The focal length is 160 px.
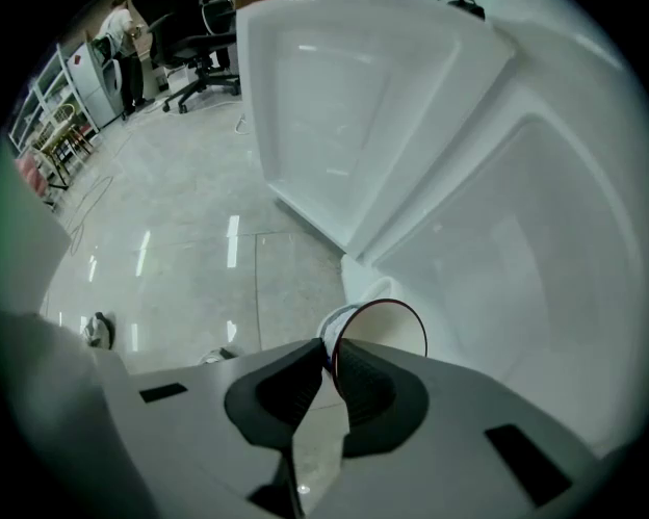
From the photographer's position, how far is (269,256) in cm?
37.0

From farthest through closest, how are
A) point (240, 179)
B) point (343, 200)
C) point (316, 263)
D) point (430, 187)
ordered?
point (240, 179), point (316, 263), point (343, 200), point (430, 187)

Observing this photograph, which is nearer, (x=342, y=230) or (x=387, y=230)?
(x=387, y=230)

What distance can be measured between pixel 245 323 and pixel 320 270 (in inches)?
8.13

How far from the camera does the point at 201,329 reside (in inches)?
11.23

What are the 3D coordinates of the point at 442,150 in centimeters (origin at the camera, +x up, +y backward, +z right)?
(9.5, -10.0, 10.2)

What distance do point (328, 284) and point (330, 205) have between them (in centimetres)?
17.6

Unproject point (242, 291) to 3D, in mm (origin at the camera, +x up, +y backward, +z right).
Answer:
(-73, -331, -185)

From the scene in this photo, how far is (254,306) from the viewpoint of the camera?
0.32 meters

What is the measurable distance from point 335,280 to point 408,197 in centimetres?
25.1

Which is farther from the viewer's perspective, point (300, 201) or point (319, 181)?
point (300, 201)

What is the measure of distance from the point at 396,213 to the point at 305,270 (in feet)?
0.80

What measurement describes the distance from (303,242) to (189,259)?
0.30 m

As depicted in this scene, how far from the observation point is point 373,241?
0.838ft

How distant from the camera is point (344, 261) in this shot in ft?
1.10

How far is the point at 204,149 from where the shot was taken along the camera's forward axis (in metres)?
0.49

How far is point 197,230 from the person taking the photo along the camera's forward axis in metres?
0.37

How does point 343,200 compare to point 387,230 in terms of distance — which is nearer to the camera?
point 387,230

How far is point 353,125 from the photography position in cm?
15.2

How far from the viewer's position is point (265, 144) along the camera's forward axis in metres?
0.27

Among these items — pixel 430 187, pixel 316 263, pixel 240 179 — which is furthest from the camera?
pixel 240 179

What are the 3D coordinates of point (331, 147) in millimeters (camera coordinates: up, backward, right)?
(164, -202, 9)

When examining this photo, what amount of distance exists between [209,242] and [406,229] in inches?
17.34
